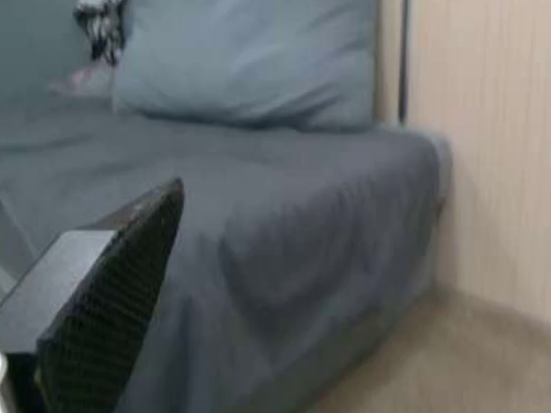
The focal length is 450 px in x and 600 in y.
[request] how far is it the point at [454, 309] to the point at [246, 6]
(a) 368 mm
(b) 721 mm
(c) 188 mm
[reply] b
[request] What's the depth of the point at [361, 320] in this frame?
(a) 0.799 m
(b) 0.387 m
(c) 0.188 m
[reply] a
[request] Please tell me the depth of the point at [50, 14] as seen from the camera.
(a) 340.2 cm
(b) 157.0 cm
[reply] b
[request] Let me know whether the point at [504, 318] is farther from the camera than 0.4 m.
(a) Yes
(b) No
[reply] a
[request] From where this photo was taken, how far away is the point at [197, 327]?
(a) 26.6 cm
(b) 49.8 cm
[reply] b
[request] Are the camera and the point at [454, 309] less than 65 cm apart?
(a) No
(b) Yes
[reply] a
